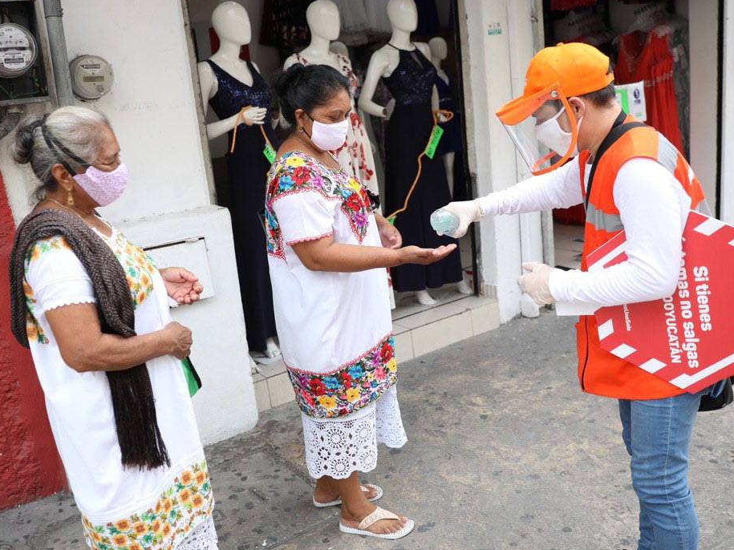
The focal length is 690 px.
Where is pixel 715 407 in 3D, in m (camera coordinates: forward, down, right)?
(1.79, 0.33, 0.88)

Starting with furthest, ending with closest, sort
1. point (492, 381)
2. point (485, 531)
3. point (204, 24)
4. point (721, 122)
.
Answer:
point (721, 122) > point (204, 24) > point (492, 381) > point (485, 531)

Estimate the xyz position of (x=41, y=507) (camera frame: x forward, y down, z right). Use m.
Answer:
(2.71, 0.92, -1.29)

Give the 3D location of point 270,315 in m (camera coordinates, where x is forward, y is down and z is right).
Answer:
(3.74, 0.22, -0.52)

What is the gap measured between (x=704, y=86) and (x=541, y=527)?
4.45 m

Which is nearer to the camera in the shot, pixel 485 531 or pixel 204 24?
pixel 485 531

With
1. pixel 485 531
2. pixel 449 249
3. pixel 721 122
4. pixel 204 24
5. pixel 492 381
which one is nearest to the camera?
pixel 449 249

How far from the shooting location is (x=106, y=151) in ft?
5.21

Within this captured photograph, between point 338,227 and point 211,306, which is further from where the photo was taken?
point 211,306

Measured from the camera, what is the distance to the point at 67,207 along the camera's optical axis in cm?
160

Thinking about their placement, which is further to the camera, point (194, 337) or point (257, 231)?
point (257, 231)

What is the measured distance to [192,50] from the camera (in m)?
2.98

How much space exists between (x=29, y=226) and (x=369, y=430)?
1.28 metres

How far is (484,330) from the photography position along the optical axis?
4256 millimetres

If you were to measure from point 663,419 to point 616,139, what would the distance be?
2.19 ft

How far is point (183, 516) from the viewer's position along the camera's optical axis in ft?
5.81

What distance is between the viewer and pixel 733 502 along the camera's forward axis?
2.45 meters

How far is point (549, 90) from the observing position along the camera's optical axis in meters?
1.64

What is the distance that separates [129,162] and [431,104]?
2.06 meters

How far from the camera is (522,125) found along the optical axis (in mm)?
2189

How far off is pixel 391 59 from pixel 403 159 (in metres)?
0.59

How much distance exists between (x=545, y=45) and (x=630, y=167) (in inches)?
208

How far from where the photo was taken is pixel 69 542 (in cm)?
247
